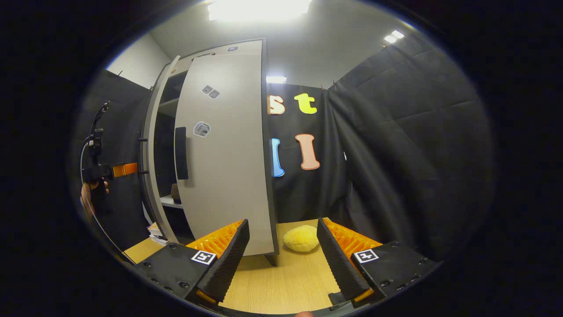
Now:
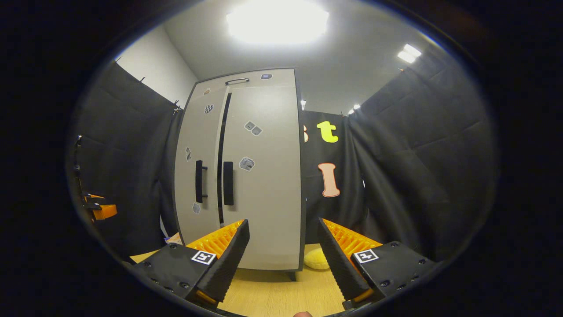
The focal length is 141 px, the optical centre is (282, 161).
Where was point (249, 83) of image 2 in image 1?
[214, 55]
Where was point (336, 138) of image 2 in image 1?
[314, 109]
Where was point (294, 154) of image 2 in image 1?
[256, 118]
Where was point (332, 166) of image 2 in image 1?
[311, 137]
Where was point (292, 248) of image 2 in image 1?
[263, 227]
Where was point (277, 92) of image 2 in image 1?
[241, 59]
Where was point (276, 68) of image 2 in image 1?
[244, 41]
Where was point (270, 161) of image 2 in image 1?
[229, 127]
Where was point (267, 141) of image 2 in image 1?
[225, 106]
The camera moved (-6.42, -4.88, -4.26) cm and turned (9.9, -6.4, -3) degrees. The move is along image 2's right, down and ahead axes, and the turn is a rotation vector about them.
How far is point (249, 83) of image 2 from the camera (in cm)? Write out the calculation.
In image 1: (214, 55)
Lens distortion: too large to triangulate
Depth by eye ≈ 51.8 cm
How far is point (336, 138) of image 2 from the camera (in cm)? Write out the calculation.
In image 1: (314, 109)
Lens distortion: too large to triangulate
Depth by eye ≈ 125.5 cm
